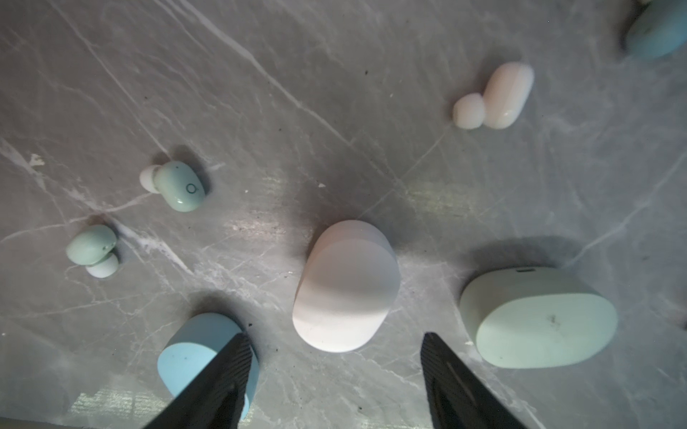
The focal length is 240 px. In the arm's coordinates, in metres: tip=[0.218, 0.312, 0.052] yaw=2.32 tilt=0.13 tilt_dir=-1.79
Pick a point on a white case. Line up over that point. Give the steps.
White case: at (346, 286)
Where the gripper would land: (334, 330)
Gap right in the image ≈ 0.005 m
Gap up in the image ≈ 0.019 m
Image right, in the arm's axes = (cos(yaw), sin(yaw)) = (cos(2.32), sin(2.32)) = (-0.681, 0.732)
Image up, in the arm's axes = (-sin(yaw), cos(yaw)) = (-0.732, -0.681)
Move = gap right · image right + gap up · image up = 0.005 · (-0.681, 0.732) + 0.019 · (-0.732, -0.681) = (-0.017, -0.009) m
Target = tip + move = (0.218, 0.312) + (-0.017, -0.009) = (0.201, 0.303) m
Length of the move = √((-0.017)² + (-0.009)²) = 0.019 m
Lined up before moving (within 0.02 m)? 0.019 < 0.02, so yes
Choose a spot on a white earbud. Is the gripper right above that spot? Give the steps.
White earbud: at (494, 97)
Where the gripper would land: (334, 330)
Gap right in the image ≈ 0.058 m
Gap up in the image ≈ 0.085 m
Image right, in the arm's axes = (cos(yaw), sin(yaw)) = (cos(2.32), sin(2.32)) = (-0.681, 0.732)
Image up, in the arm's axes = (-sin(yaw), cos(yaw)) = (-0.732, -0.681)
Move = gap right · image right + gap up · image up = 0.058 · (-0.681, 0.732) + 0.085 · (-0.732, -0.681) = (-0.102, -0.015) m
Target = tip + move = (0.218, 0.312) + (-0.102, -0.015) = (0.116, 0.297) m
Length of the move = √((-0.102)² + (-0.015)²) = 0.103 m
Lined up (within 0.02 m)? 0.103 ≥ 0.02, so no
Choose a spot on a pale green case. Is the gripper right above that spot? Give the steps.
Pale green case: at (539, 319)
Where the gripper would land: (334, 330)
Gap right in the image ≈ 0.087 m
Gap up in the image ≈ 0.004 m
Image right, in the arm's axes = (cos(yaw), sin(yaw)) = (cos(2.32), sin(2.32)) = (-0.681, 0.732)
Image up, in the arm's axes = (-sin(yaw), cos(yaw)) = (-0.732, -0.681)
Move = gap right · image right + gap up · image up = 0.087 · (-0.681, 0.732) + 0.004 · (-0.732, -0.681) = (-0.062, 0.061) m
Target = tip + move = (0.218, 0.312) + (-0.062, 0.061) = (0.156, 0.373) m
Length of the move = √((-0.062)² + 0.061²) = 0.087 m
Lined up (within 0.02 m)? 0.087 ≥ 0.02, so no
